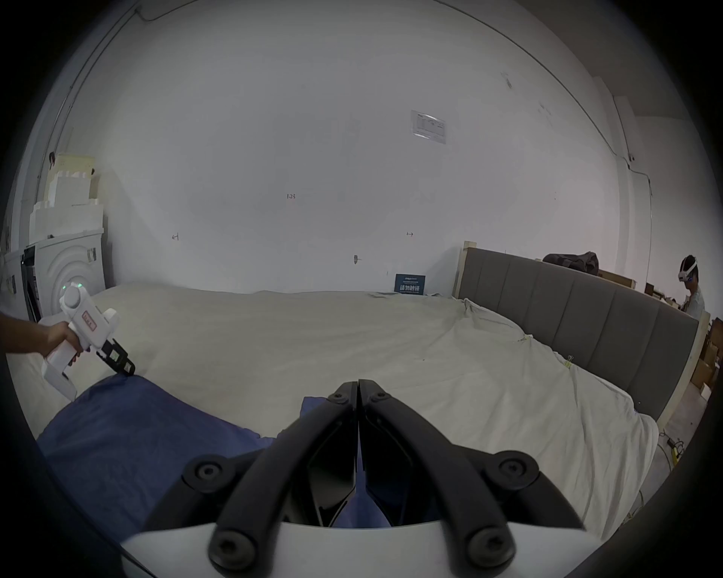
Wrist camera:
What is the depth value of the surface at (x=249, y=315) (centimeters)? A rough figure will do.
Somewhere near 67 cm.

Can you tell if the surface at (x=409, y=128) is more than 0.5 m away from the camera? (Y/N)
Y

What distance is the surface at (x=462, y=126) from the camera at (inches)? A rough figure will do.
I'd say 37 in.

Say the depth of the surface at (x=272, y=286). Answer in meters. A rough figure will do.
1.01 m from the camera.

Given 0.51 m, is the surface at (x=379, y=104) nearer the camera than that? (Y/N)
N

